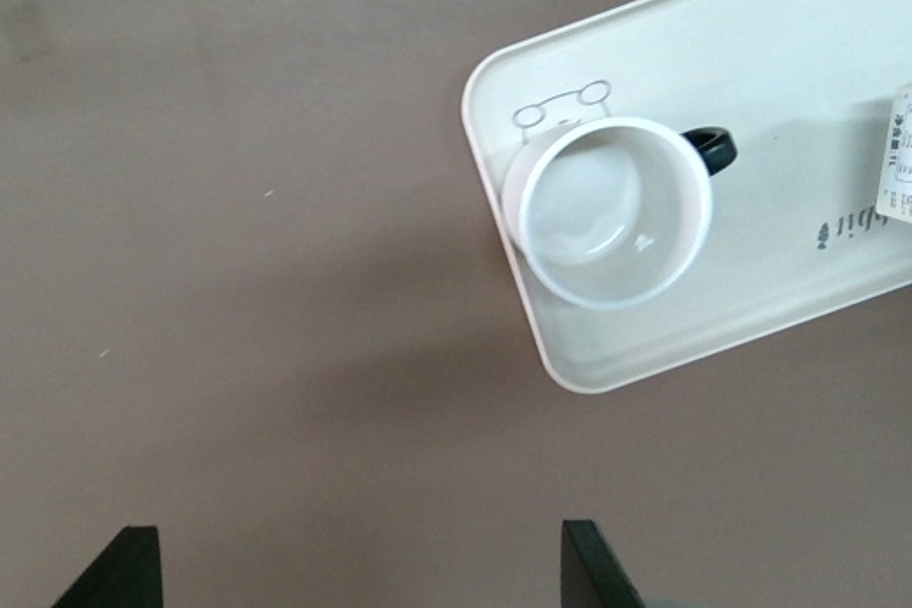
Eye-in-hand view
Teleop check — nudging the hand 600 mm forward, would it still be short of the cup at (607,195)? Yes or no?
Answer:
no
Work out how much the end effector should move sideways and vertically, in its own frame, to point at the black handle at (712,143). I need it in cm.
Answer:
Go 16.6 cm to the right and 11.7 cm up.
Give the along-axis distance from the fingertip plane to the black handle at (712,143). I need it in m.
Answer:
Around 0.194 m to go.
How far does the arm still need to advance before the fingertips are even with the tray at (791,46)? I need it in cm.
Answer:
Estimated 25.6 cm.
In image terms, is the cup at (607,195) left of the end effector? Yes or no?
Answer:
no
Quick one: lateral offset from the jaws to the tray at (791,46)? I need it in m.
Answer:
About 0.239 m to the right, I think.
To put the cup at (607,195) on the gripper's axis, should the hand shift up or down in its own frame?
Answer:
For pointing at the cup at (607,195), the required vertical shift in the end effector's frame is up.
